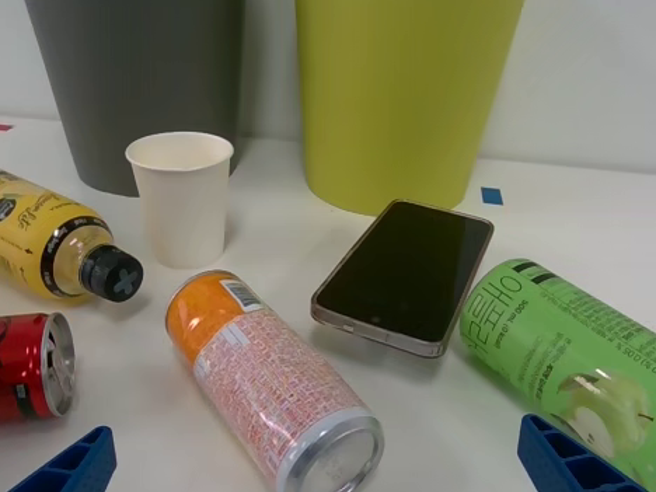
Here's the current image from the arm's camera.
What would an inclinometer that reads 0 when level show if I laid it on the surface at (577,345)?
approx. 41 degrees
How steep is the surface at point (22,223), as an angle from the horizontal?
approx. 41 degrees
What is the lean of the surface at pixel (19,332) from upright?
approx. 83 degrees
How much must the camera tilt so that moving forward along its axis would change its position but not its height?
approx. 30 degrees
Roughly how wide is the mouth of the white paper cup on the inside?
approx. 6.3cm
